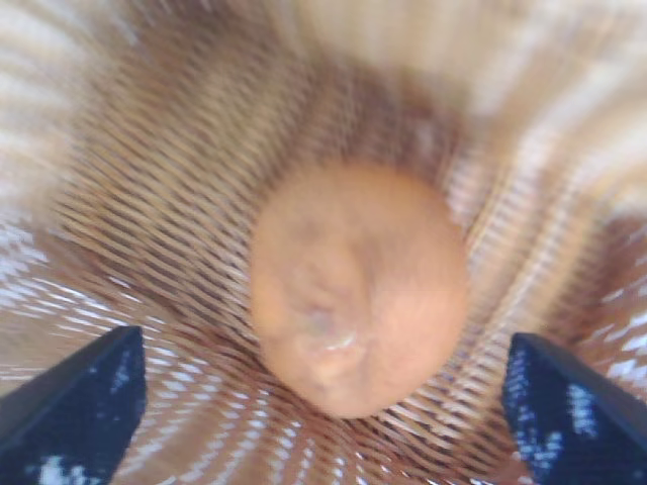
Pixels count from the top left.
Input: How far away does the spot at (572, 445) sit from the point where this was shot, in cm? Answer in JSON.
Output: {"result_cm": 9.5}
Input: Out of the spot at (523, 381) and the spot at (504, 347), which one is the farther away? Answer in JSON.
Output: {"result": "spot at (504, 347)"}
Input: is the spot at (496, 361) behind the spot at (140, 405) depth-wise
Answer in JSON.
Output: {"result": true}
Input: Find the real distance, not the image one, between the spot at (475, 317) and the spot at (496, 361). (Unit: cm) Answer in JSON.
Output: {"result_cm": 1.9}
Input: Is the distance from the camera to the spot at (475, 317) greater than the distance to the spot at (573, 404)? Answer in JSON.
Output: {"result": true}
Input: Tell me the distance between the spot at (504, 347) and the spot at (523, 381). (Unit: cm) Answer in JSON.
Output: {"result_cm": 9.5}
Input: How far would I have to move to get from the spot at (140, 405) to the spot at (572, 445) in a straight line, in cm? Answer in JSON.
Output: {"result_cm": 9.1}
